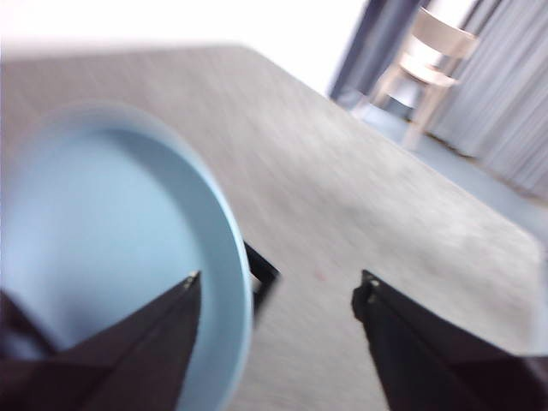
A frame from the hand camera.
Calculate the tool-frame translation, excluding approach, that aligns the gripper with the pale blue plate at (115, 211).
11.8 cm left, 3.0 cm down
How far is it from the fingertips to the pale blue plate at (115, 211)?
19.0 cm
